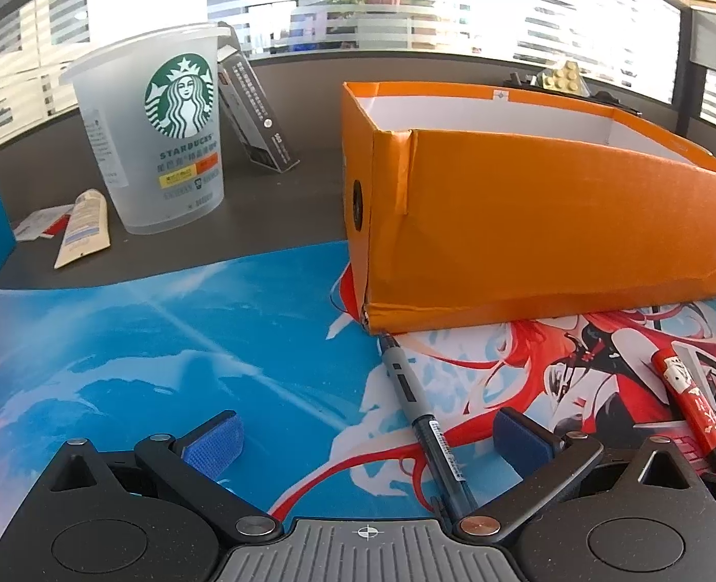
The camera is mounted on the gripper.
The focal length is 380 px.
distance from camera to the surface at x=655, y=154 (m)? A rough figure will do. Just the number.
Answer: 0.27
Depth estimate for the surface at x=577, y=29, please. (in m) A rough figure will do. Just the number.
Answer: 0.40
How far is the surface at x=655, y=154 from the surface at x=666, y=236 (m)? A rough figure will do. Just the number.
Answer: 0.17
Compare the surface at x=331, y=321 with the surface at x=475, y=264: which one is closer to the camera?
Answer: surface at x=475, y=264
Give me the depth of the surface at x=398, y=137. (in m) A rough figure will do. Just the number.
Answer: 0.14
